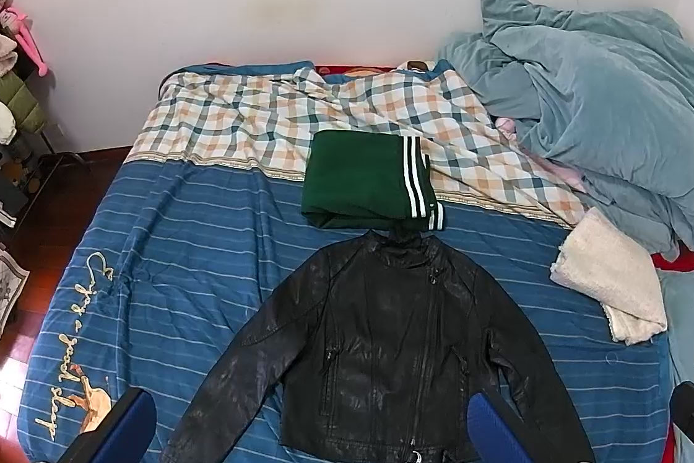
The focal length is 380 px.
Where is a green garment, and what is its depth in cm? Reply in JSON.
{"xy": [363, 178], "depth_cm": 80.8}
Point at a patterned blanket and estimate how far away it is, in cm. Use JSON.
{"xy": [246, 116], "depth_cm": 105.7}
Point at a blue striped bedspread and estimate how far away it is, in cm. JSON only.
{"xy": [184, 248], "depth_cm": 82.4}
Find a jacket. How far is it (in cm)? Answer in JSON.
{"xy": [380, 338], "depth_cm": 67.1}
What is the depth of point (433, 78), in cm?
99.8
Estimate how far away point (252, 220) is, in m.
0.852
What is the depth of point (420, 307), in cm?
69.7
